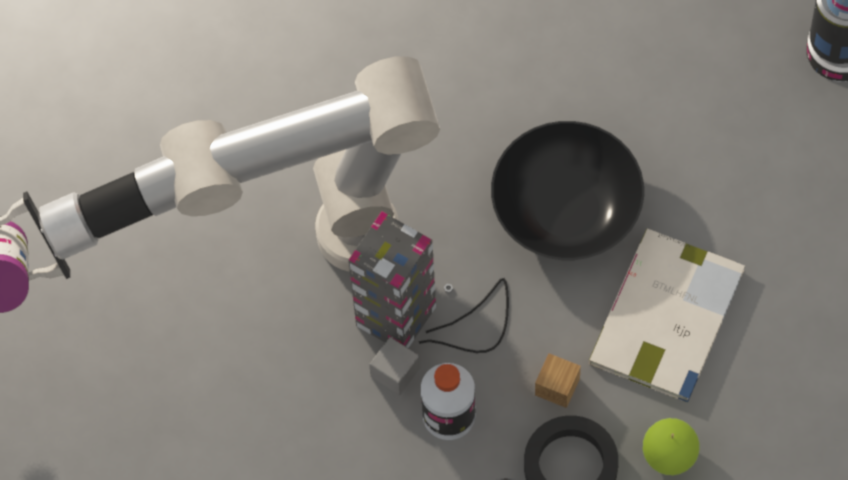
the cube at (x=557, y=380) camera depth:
3.8 m
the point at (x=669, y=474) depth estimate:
3.7 m
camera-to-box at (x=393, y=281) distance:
3.6 m
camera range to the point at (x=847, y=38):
3.9 m
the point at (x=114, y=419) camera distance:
3.8 m
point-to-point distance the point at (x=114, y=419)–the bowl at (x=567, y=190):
0.6 m
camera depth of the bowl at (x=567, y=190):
3.9 m
